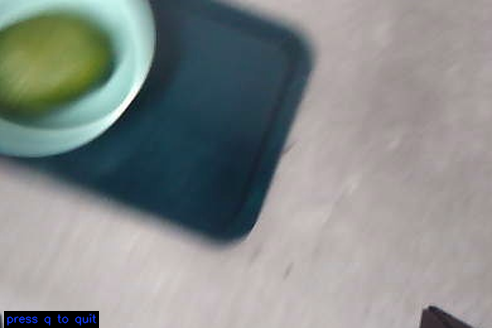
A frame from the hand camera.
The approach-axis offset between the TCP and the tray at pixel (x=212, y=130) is 26cm.
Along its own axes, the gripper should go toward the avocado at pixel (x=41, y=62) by 9cm left and 2cm up.
